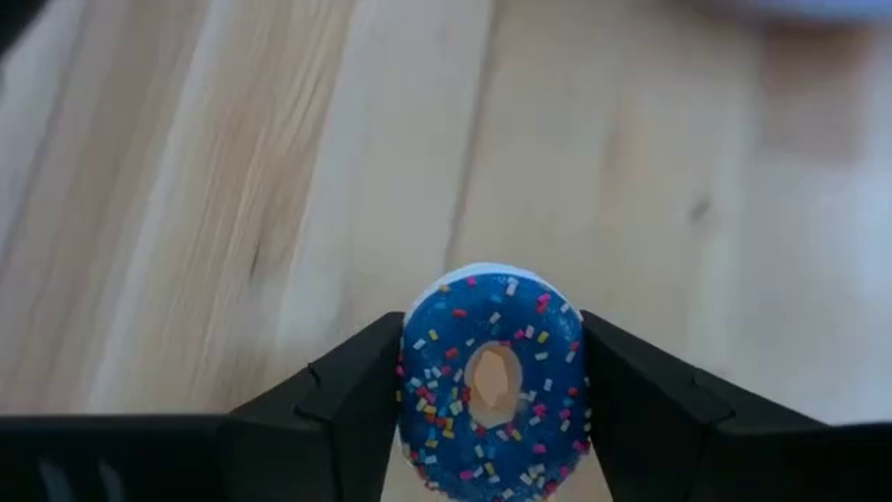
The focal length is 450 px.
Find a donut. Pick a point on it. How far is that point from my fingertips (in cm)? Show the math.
Where the fingertips would meet: at (491, 335), depth: about 11.0 cm
Donut: at (494, 441), depth: about 8.8 cm
Ahead = object depth - fingertip depth = 8.8 - 11.0 = -2.2 cm
Right of the fingertips: about -0.1 cm
Down from the fingertips: about 1.7 cm
Straight-line distance = sqrt(ahead^2 + right^2 + down^2) = sqrt((-2.2)^2 + (-0.1)^2 + 1.7^2) = 2.8 cm
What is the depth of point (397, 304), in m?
0.130
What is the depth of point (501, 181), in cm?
13.8
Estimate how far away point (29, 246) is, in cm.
12.3
